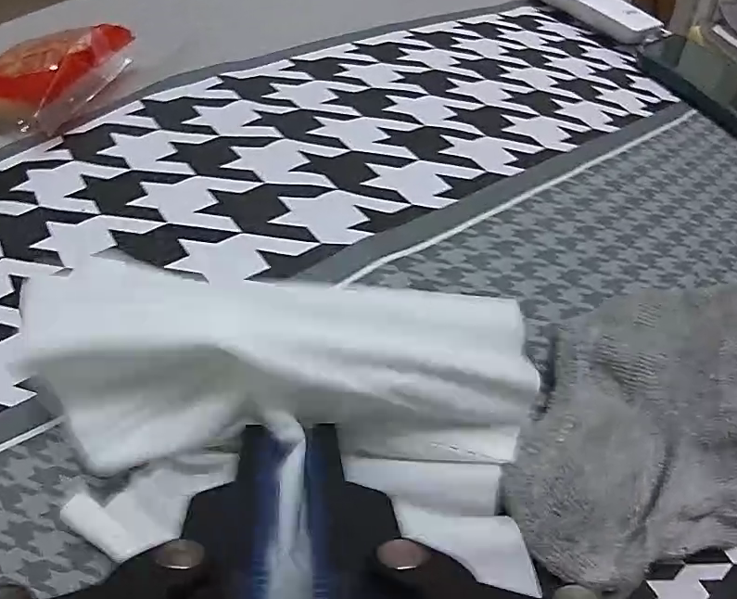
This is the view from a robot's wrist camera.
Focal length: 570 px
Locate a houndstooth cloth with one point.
(283, 171)

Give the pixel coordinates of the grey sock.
(718, 421)

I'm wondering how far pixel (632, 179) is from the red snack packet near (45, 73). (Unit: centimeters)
24.1 centimeters

